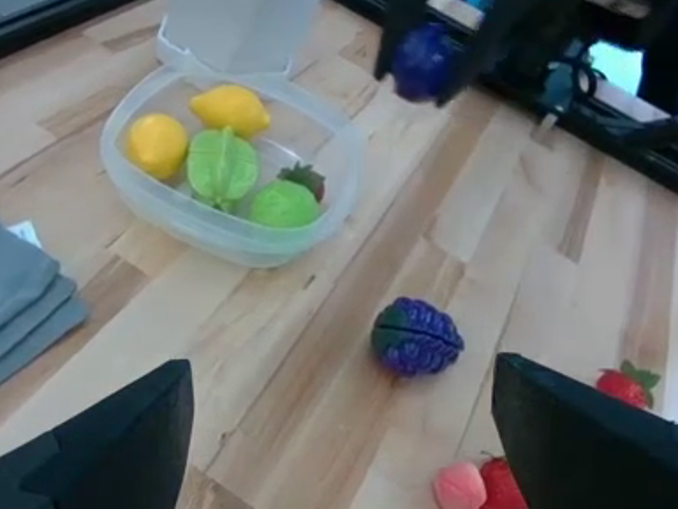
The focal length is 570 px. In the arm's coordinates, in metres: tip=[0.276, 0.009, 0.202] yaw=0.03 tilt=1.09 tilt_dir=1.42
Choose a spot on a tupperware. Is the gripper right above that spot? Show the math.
Tupperware: pixel (247, 238)
Where the gripper would land: below the image
Error right in the image ~ 0.018 m
Error up in the image ~ 0.198 m
Image right, in the arm's axes = (cos(yaw), sin(yaw)) = (cos(0.03), sin(0.03)) = (1.000, 0.030)
Image up, in the arm's axes = (-sin(yaw), cos(yaw)) = (-0.030, 1.000)
Move = error right * image right + error up * image up = 0.018 * (1.000, 0.030) + 0.198 * (-0.030, 1.000) = (0.012, 0.199) m
Goal = tip + move = (0.276, 0.009) + (0.012, 0.199) = (0.288, 0.208) m
Length of the move = sqrt(0.012**2 + 0.199**2) = 0.199 m
Lined up (within 0.02 m)? 0.199 >= 0.02, so no
